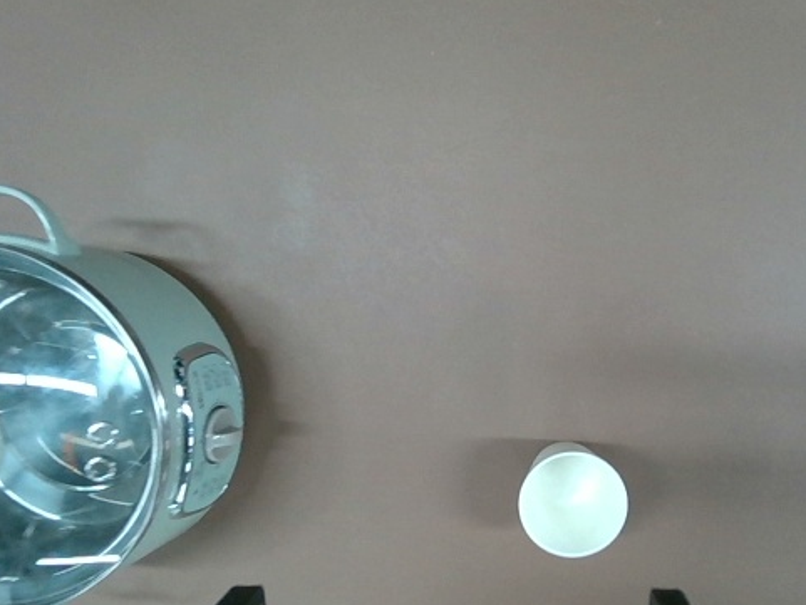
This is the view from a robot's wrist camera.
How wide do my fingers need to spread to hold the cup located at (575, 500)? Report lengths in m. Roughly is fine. 0.08 meters
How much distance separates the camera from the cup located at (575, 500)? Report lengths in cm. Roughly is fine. 47 centimeters
